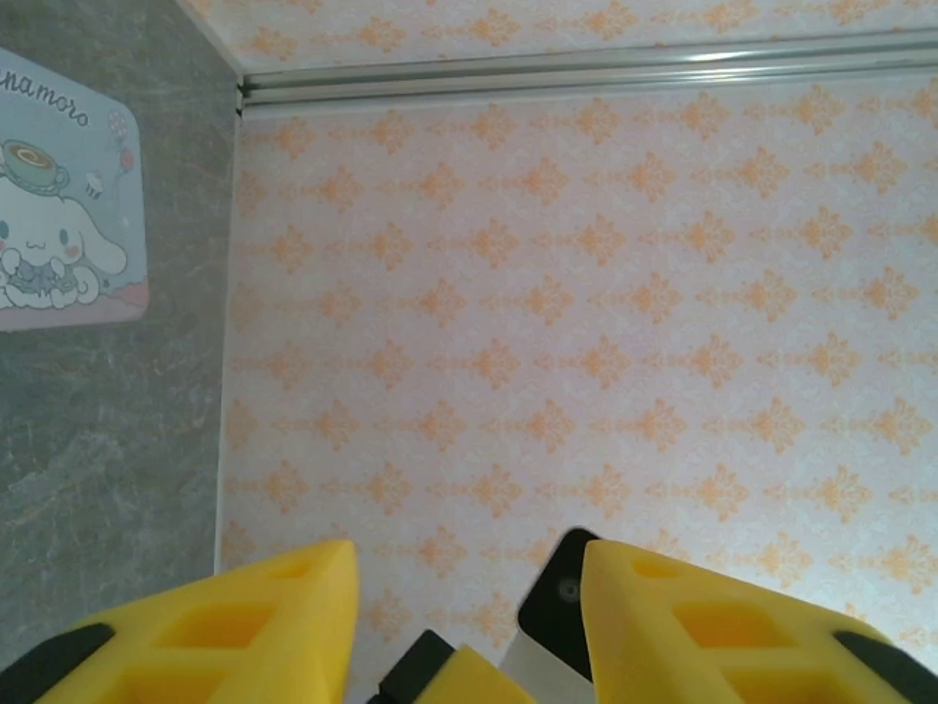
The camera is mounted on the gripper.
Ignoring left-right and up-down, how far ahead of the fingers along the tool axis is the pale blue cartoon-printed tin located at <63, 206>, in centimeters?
22.8 centimeters
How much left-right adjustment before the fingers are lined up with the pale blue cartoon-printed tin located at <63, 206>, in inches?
8.3 inches to the left
